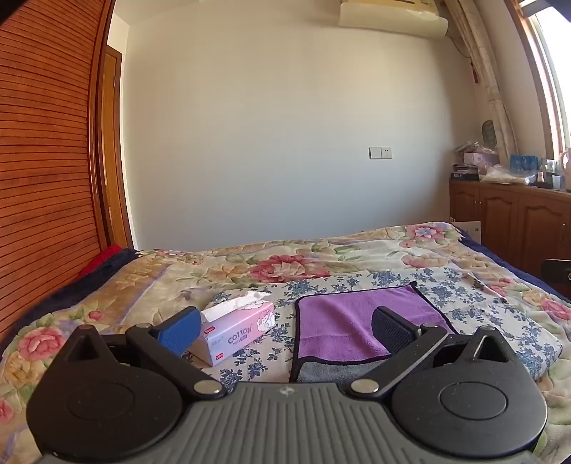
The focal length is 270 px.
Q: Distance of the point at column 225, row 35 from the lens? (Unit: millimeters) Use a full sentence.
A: From where the picture was taken, the point at column 225, row 35 is about 1539 millimeters away.
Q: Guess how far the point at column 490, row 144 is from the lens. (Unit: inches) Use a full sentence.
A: Along the camera's viewing axis, the point at column 490, row 144 is 63.3 inches out.
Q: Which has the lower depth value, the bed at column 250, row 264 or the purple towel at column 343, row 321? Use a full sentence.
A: Of the bed at column 250, row 264 and the purple towel at column 343, row 321, the one in front from the camera's view is the purple towel.
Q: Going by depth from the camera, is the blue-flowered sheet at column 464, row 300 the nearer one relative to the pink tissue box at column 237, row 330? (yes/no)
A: no
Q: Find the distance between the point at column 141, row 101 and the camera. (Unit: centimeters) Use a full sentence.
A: The point at column 141, row 101 sits 166.2 centimeters from the camera.
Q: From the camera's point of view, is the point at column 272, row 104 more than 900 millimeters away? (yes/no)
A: yes
